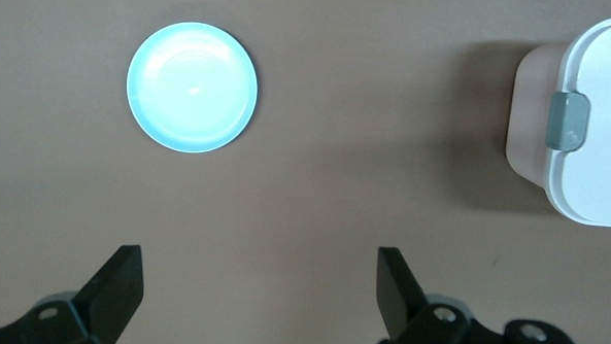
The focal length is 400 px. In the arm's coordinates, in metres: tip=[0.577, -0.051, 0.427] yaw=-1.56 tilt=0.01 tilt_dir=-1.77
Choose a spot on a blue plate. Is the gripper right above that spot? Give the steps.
Blue plate: at (193, 89)
Going straight down, the gripper lands at: (274, 135)
Gap right in the picture ≈ -0.115 m
Gap up in the picture ≈ 0.071 m
Picture right, in the arm's axes = (cos(yaw), sin(yaw)) = (cos(-1.56), sin(-1.56)) = (0.011, -1.000)
Picture up, in the arm's axes = (-sin(yaw), cos(yaw)) = (1.000, 0.011)
Move = gap right × picture right + gap up × picture up = -0.115 × (0.011, -1.000) + 0.071 × (1.000, 0.011) = (0.070, 0.116) m
Target = tip + move = (0.577, -0.051) + (0.070, 0.116) = (0.647, 0.065) m
Length of the move = √(0.070² + 0.116²) = 0.135 m
Lined up (within 0.02 m)? 0.135 ≥ 0.02, so no
